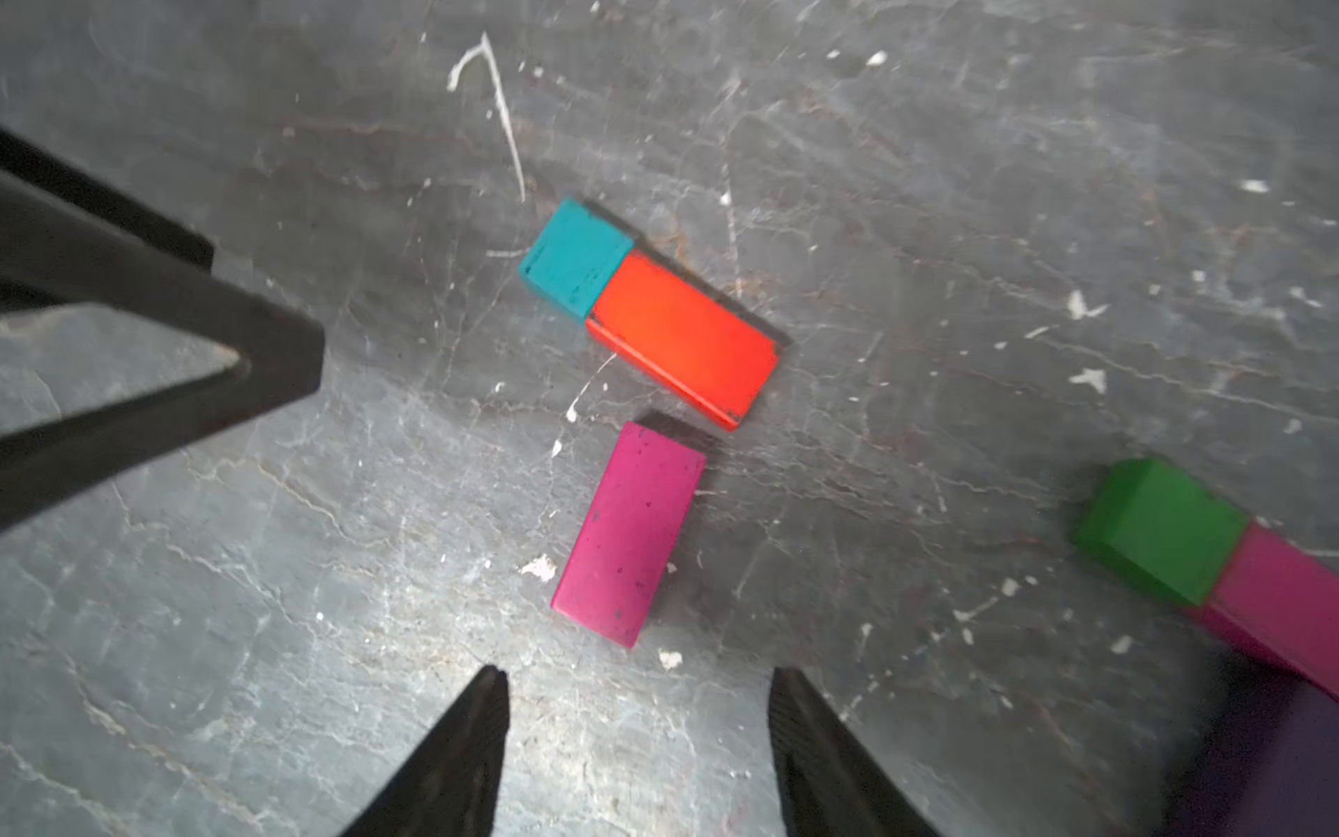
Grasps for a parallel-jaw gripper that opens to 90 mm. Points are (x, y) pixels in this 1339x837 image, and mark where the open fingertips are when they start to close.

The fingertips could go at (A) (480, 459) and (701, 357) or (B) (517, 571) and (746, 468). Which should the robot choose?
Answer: B

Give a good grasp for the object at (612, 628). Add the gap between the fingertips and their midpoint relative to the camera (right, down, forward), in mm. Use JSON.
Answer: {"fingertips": [[563, 495], [703, 561]], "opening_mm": 51, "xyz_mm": [-4, 34, 158]}

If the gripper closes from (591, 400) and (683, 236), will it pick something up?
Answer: Yes

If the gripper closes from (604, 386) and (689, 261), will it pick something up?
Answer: Yes

